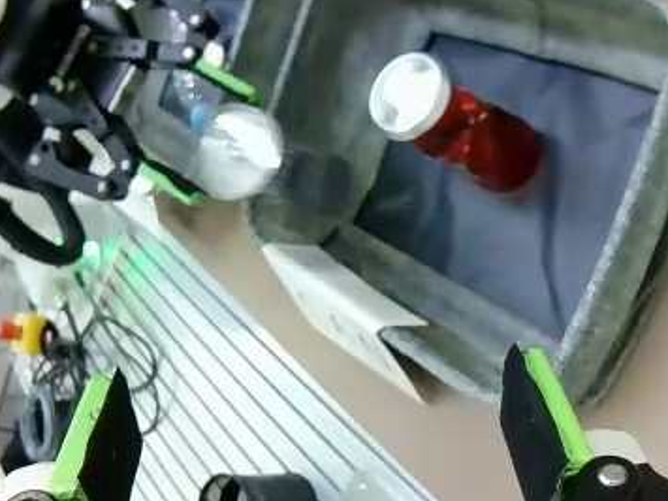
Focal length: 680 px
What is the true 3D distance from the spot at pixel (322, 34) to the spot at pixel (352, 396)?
0.273 metres
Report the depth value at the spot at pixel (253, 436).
0.788 metres
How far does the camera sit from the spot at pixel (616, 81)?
0.409 metres
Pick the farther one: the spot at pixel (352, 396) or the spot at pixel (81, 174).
the spot at pixel (352, 396)
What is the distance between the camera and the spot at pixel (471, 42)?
0.496 metres
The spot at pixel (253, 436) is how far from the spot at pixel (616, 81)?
0.571 metres
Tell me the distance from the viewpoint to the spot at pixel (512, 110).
0.465 metres
